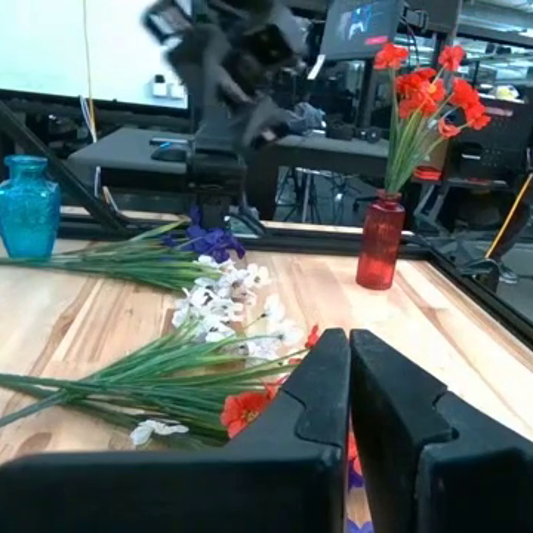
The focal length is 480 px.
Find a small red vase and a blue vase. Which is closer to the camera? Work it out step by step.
Small red vase: pixel (385, 212), depth ≈ 62.9 cm
Blue vase: pixel (27, 197), depth ≈ 56.3 cm
Depths: 56.3 < 62.9
Closer to the camera: blue vase
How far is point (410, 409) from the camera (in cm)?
6.8
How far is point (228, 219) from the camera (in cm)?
79.2
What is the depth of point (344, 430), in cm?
6.3
